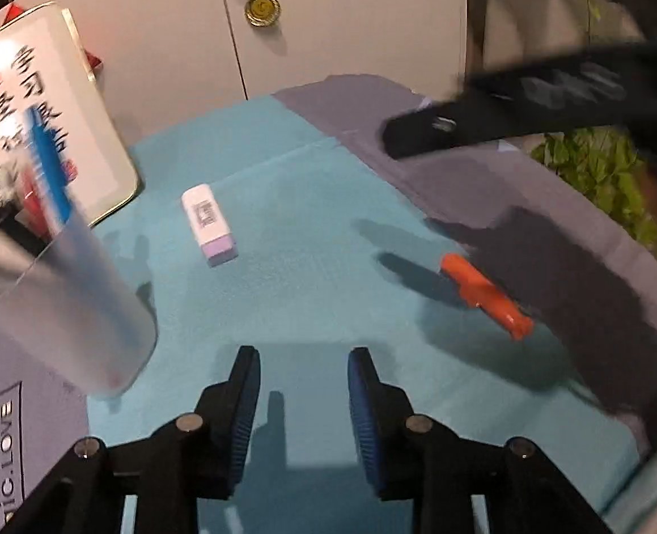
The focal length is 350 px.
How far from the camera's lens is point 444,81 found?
73.6cm

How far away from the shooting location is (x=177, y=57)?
18.82 inches

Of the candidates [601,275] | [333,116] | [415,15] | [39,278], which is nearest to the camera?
[39,278]

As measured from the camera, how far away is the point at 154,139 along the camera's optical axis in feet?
1.25

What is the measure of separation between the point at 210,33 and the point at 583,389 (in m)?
0.67

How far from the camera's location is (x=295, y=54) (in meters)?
0.57

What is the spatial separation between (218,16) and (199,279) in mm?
509

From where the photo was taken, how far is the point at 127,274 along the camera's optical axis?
0.740 feet

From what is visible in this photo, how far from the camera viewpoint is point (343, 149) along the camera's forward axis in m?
0.31

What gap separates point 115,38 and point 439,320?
61.4cm

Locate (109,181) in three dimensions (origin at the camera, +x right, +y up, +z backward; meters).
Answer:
(-0.202, 0.080, -0.269)

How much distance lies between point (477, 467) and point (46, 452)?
22.2cm

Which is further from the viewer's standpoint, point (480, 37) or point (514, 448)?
point (480, 37)

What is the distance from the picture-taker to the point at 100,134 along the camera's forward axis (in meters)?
0.25

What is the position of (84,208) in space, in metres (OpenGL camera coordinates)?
(-0.224, 0.055, -0.259)

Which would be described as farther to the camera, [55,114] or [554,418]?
[55,114]

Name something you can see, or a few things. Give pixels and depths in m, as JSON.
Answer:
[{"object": "translucent pen cup", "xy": [61, 296], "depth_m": 0.113}, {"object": "medal", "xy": [262, 7], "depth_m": 0.464}]

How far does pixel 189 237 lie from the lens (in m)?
0.25
